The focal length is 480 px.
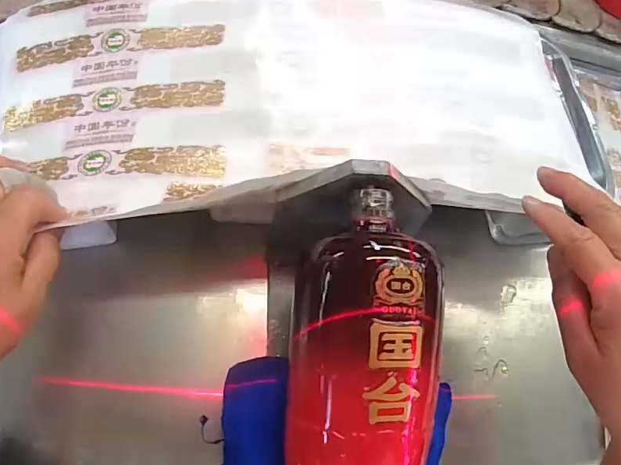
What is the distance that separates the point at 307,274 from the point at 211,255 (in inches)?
6.89

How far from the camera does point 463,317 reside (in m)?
0.38

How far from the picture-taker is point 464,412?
35.2 centimetres

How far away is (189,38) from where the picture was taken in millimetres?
382

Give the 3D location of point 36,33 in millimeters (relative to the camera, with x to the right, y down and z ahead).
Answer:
(-242, -197, 371)

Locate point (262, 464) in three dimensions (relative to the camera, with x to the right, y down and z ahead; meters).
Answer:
(-0.025, 0.144, 0.275)

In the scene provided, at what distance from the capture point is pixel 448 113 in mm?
372

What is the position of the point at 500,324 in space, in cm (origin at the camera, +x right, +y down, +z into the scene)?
(16.4, 7.1, 38.2)

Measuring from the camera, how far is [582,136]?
0.41m

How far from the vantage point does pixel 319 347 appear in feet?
0.80

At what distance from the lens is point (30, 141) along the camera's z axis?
33.5cm

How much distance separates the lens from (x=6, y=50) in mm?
364

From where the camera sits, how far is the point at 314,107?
35.8 centimetres
